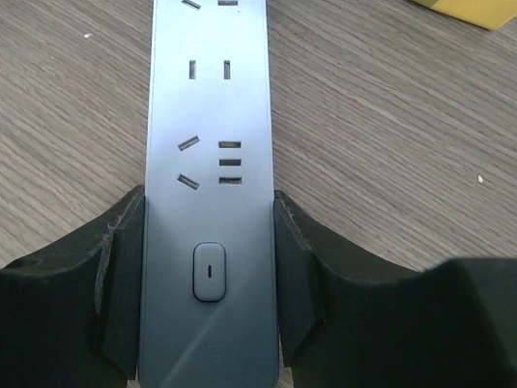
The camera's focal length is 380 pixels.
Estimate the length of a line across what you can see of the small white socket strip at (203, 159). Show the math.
Actual size ≈ 4.3 cm
Opposite edges: (147, 159), (272, 159)
Size in pixels = 272 − 147 = 125 px
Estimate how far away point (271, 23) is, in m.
0.174
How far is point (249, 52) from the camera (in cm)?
14.0
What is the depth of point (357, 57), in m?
0.170
